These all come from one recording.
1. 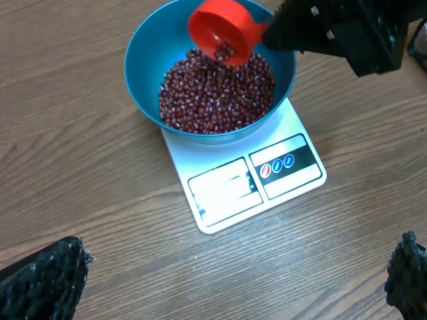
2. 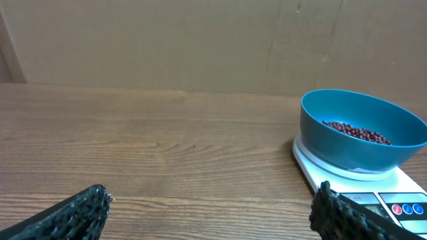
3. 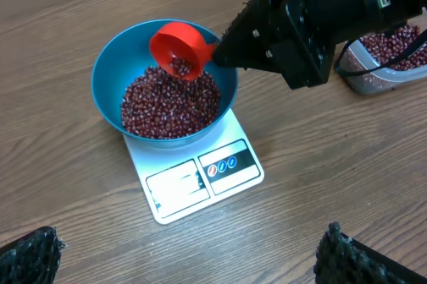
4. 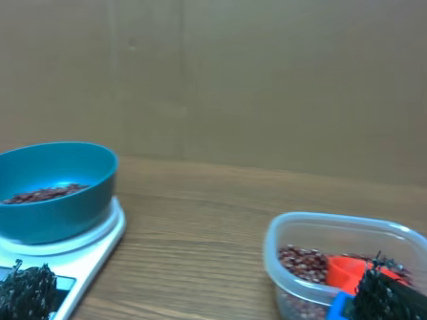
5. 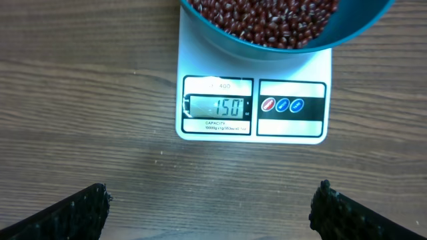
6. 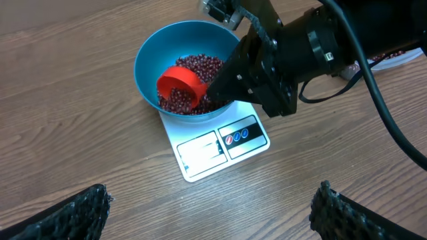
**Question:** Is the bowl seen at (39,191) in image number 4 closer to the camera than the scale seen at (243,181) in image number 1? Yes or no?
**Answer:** no

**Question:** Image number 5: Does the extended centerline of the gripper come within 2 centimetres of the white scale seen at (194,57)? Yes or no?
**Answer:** no

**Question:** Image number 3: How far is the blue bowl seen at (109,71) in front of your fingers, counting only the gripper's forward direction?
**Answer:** 27.6 centimetres

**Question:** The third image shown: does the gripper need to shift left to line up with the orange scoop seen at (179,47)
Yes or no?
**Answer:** yes

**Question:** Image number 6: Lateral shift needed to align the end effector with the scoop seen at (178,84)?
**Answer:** 4.9 centimetres to the left

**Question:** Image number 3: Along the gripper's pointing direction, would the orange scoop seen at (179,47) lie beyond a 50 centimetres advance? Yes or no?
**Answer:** no

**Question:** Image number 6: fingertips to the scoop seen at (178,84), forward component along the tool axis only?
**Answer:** 21.7 centimetres

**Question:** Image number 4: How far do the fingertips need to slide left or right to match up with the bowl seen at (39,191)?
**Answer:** 23.1 centimetres to the left

